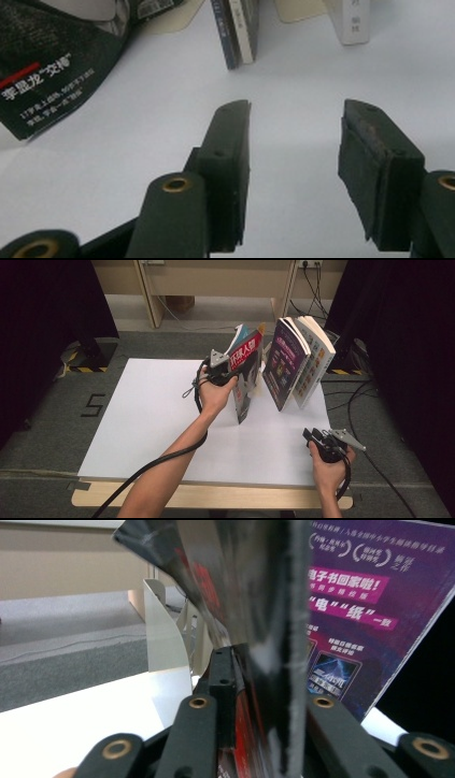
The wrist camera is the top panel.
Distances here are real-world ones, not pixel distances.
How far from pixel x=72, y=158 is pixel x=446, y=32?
249 millimetres
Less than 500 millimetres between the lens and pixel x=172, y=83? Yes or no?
Yes
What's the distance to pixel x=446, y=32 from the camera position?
197 millimetres
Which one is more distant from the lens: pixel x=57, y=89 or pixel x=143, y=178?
Pixel x=57, y=89
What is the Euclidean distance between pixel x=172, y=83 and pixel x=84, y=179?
86 millimetres
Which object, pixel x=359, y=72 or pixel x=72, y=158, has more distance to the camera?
Pixel x=72, y=158
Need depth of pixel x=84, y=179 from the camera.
214 millimetres
